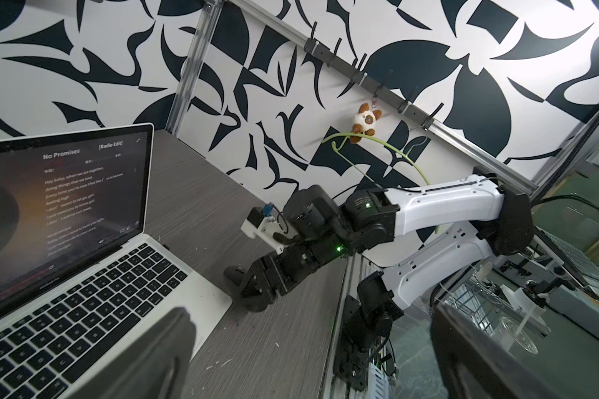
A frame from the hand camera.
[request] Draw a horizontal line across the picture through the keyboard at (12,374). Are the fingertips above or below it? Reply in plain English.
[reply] The fingertips appear above the keyboard at (12,374) in the picture.
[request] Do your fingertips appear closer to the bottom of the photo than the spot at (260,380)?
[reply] No.
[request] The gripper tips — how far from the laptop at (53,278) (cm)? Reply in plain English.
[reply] The straight-line distance between the gripper tips and the laptop at (53,278) is 44.9 centimeters.
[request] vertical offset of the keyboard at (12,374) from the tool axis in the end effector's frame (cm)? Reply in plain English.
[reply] The TCP, moving up or down in gripper coordinates to center on the keyboard at (12,374), needs to go 21.7 centimeters down.
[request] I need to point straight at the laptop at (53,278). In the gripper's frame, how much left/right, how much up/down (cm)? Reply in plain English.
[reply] To center the laptop at (53,278) on the tool axis, the gripper moves 35.4 centimeters left and 19.2 centimeters down.
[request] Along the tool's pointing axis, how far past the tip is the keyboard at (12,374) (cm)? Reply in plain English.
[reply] Only counting the approach direction, the keyboard at (12,374) is forward of the fingertip plane by 9.6 centimeters.
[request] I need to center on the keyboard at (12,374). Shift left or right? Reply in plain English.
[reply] To reach the keyboard at (12,374), the hand has to go left.
